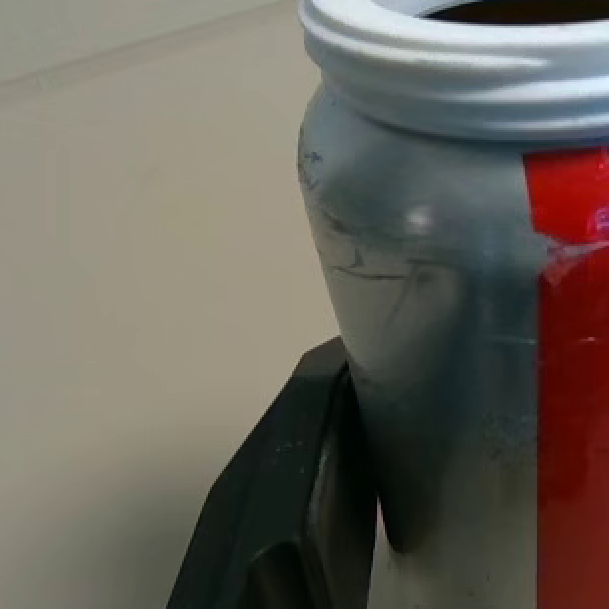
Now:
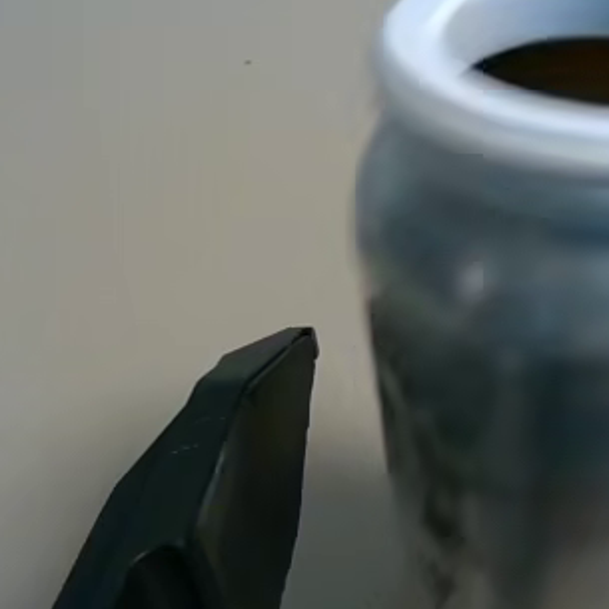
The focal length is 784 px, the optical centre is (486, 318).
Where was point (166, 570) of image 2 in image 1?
on the gripper
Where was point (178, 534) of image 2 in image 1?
on the gripper
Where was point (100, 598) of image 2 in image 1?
on the gripper
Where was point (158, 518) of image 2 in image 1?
on the gripper
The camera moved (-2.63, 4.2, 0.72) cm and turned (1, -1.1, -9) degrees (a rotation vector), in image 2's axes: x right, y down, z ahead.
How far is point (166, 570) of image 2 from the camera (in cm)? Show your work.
In image 1: it moves with the camera, so can't triangulate
Depth by eye ≈ 7.8 cm
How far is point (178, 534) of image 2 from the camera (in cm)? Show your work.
In image 1: it moves with the camera, so can't triangulate
Depth by eye ≈ 7.8 cm
